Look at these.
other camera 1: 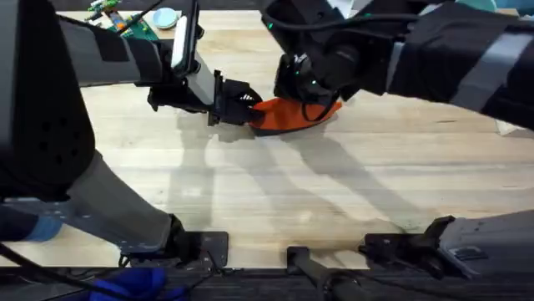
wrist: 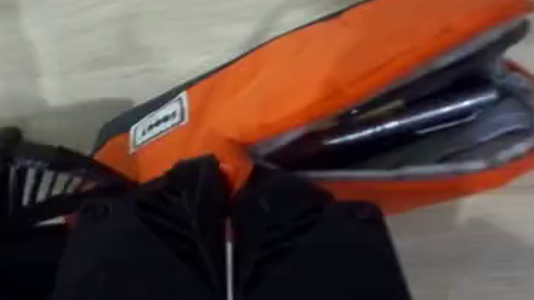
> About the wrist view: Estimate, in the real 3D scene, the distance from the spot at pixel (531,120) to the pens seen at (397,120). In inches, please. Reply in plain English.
Measured in 3D, the distance from the spot at pixel (531,120) to the pens seen at (397,120) is 2.2 in.
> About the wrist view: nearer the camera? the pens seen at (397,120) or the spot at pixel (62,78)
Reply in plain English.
Between the pens seen at (397,120) and the spot at pixel (62,78), the one that comes first in depth is the pens seen at (397,120).
